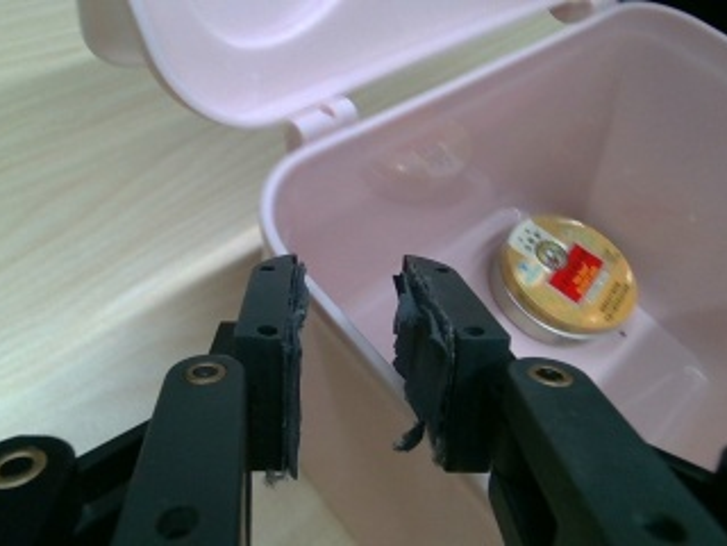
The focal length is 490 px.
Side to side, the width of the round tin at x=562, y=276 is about 0.066 m.
